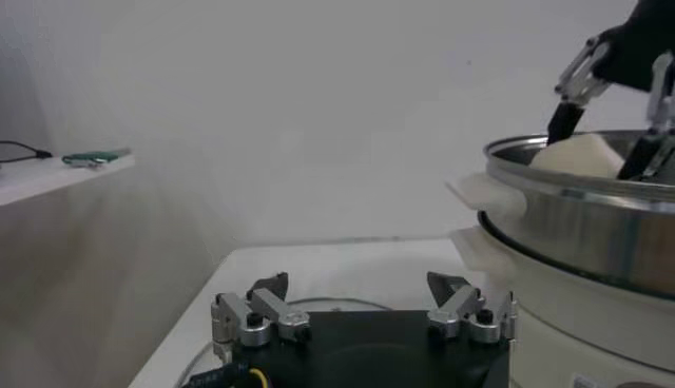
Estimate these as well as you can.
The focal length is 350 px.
Need depth of pixel x=316, y=278 from the camera. Answer in a sentence.
The depth of pixel x=316, y=278 is 22.2 inches.

Pixel x=112, y=34 vs pixel x=612, y=155, which is nearer the lens? Answer in a sentence.
Between pixel x=112, y=34 and pixel x=612, y=155, the one that comes first in depth is pixel x=612, y=155.

Please report the distance between the lens and the held baozi seen at x=580, y=157. Answer in a sentence.
The held baozi seen at x=580, y=157 lies at roughly 11.3 inches from the camera.

So how far away from us is pixel x=42, y=352 in this picture? Answer in a sentence.
The photo places pixel x=42, y=352 at a depth of 30.8 inches.

What's the range from the camera to pixel x=458, y=51? Answer in a sentence.
Along the camera's viewing axis, pixel x=458, y=51 is 23.3 inches out.

Give the depth of pixel x=383, y=56 relative to the camera. Answer in a sentence.
Along the camera's viewing axis, pixel x=383, y=56 is 23.5 inches out.

distance from camera to pixel x=187, y=46? Answer in a sentence.
In camera coordinates, pixel x=187, y=46 has a depth of 23.7 inches.

